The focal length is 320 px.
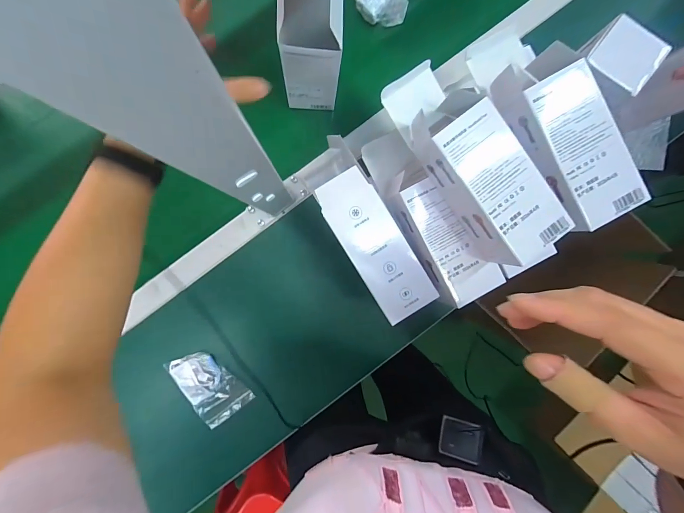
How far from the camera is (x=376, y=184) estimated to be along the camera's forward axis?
1.499 feet

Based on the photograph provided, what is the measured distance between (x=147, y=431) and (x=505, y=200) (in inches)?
23.18

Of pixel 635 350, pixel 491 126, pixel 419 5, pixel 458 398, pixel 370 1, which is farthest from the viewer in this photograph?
pixel 458 398

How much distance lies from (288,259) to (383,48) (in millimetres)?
376

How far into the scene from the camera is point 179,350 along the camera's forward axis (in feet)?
1.695

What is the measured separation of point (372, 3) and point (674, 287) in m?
1.422

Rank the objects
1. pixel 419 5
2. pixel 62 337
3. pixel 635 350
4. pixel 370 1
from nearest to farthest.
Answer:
pixel 635 350 → pixel 62 337 → pixel 370 1 → pixel 419 5

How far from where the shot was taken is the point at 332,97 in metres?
0.470

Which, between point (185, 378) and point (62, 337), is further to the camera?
point (185, 378)

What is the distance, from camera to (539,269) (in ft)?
2.522

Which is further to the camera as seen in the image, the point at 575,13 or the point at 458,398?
the point at 458,398

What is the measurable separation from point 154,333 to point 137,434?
0.150 metres

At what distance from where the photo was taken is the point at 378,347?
1.805 feet

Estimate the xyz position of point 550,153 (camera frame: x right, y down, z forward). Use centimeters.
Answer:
(21.5, -10.6, 33.5)

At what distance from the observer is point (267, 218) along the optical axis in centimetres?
52.2

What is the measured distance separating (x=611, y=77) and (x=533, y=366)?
1.302 feet

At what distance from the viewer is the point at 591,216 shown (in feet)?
1.091

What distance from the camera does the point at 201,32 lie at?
0.336 metres

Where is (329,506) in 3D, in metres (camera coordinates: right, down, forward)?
(-0.008, 0.164, 0.213)

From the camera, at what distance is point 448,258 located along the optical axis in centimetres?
39.6

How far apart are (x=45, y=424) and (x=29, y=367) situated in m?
0.042

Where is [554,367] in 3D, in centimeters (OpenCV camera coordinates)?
(11.5, 6.0, 17.6)
